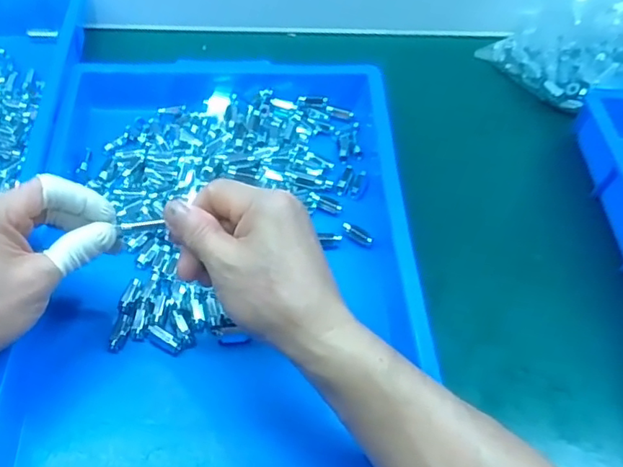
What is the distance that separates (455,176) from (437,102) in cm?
9.9

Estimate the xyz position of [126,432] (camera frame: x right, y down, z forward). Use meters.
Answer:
(-0.125, 0.134, 0.350)

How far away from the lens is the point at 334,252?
0.470 m

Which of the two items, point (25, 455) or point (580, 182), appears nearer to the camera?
point (25, 455)

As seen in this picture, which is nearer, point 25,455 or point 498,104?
point 25,455

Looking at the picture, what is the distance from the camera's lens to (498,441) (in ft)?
0.939

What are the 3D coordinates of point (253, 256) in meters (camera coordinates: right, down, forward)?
(-0.034, 0.013, 0.315)

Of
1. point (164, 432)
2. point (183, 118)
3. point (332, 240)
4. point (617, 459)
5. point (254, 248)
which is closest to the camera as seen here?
point (254, 248)

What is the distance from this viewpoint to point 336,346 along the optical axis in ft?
0.964

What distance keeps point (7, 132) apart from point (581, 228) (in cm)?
51.6

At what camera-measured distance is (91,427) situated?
0.348 m

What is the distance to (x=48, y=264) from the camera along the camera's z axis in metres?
0.316

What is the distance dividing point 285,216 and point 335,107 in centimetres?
27.4

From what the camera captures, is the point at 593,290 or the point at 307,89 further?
the point at 307,89

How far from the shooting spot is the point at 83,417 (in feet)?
1.152

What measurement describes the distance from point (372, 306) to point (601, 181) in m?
0.240

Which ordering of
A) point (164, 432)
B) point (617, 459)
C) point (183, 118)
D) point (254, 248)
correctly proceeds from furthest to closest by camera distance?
point (183, 118) → point (617, 459) → point (164, 432) → point (254, 248)

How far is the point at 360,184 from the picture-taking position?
0.518 meters

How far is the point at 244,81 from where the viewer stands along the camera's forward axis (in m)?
0.553

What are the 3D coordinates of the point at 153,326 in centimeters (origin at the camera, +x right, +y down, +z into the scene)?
(-11.7, 6.8, 39.4)

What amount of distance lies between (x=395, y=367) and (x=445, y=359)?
14.4 cm

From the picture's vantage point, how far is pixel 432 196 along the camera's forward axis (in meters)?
0.549

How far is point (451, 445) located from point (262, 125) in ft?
1.127
